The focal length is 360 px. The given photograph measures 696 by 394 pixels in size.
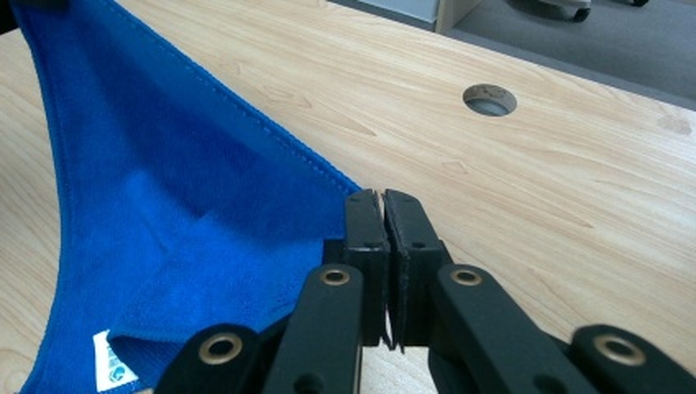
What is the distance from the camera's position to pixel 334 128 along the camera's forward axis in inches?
12.56

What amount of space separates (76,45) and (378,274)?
252mm

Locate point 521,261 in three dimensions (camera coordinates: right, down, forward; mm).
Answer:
(114, 43, 233)

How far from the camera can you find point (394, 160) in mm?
293

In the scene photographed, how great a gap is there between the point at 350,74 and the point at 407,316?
329 millimetres

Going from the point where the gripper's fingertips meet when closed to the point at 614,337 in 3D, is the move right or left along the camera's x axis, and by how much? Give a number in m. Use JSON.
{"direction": "right", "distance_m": 0.033}

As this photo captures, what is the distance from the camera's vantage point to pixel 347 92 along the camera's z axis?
351 mm

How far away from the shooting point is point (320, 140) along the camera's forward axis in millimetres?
309

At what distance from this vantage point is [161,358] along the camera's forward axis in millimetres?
200

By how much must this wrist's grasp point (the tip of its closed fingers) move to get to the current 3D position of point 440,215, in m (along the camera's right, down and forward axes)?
(0.058, 0.007, 0.145)

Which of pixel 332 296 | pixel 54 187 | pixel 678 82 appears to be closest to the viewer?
pixel 332 296

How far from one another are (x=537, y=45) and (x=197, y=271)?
167.0cm

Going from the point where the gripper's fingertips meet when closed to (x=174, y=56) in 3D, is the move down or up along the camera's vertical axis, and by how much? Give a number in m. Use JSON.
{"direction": "up", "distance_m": 0.082}

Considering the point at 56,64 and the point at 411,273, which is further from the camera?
the point at 56,64

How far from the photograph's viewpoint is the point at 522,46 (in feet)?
4.811

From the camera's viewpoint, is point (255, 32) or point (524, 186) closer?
point (524, 186)

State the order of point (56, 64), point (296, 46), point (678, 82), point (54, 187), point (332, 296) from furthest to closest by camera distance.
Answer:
1. point (678, 82)
2. point (296, 46)
3. point (54, 187)
4. point (56, 64)
5. point (332, 296)

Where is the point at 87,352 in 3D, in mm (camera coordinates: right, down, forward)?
(-150, 90, 205)

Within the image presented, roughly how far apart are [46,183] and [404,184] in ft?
0.950

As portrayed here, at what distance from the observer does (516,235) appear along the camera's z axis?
0.245m

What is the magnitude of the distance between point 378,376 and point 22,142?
368 mm

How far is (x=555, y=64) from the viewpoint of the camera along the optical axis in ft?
4.538

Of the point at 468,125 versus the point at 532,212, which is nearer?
the point at 532,212

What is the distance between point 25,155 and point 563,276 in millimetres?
437

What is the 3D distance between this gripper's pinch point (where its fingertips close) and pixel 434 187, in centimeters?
17.1

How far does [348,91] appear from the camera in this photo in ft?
1.157

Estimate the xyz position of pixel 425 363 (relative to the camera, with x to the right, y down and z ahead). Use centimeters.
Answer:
(4.4, 9.3, 19.7)
